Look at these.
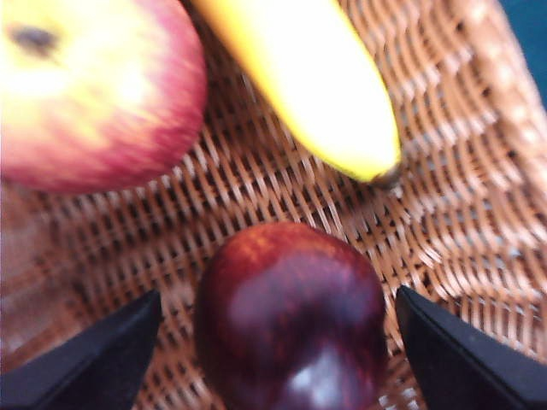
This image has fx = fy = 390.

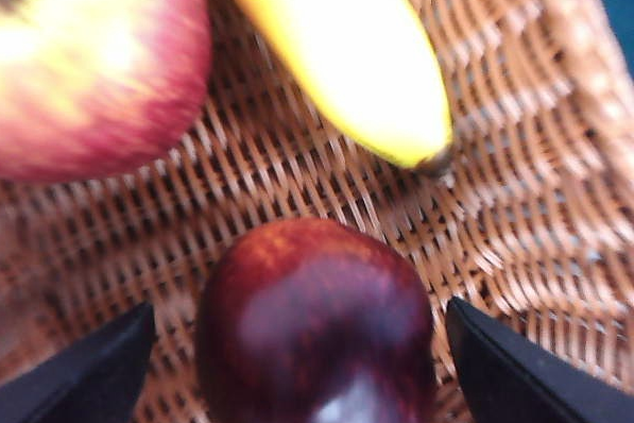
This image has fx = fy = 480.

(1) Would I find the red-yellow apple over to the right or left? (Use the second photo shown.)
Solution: Left.
